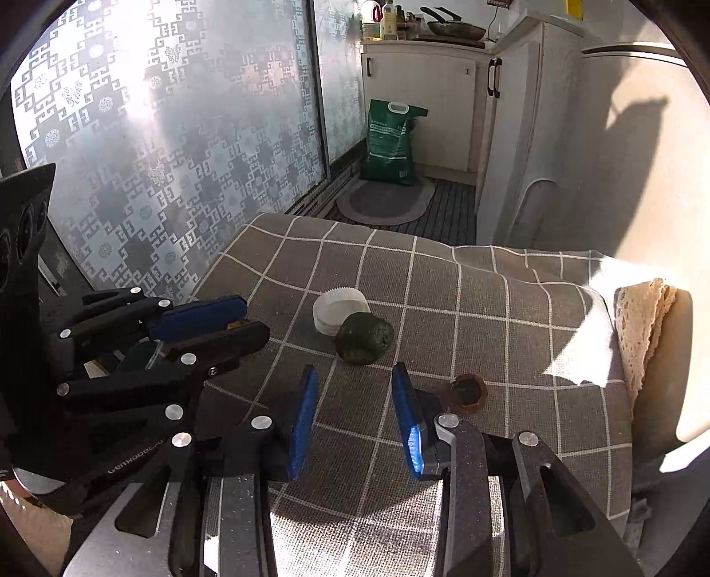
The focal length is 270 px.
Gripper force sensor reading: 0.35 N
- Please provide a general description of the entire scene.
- Black gripper fingers with blue pads extend over a surface covered by a grey cloth with white grid lines, on which a few small objects rest. Behind it is a narrow, sunlit kitchen area with pale cabinets and a patterned, frosted panel on the left. A green bag stands on the floor near the cabinets.
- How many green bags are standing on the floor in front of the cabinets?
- There is one green bag on the floor.
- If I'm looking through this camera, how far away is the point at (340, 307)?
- approx. 5.6 inches
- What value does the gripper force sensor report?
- 0.35 N
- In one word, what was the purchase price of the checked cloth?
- Unknown
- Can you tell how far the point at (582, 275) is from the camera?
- approx. 6.5 inches
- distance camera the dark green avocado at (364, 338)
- approx. 5.2 inches
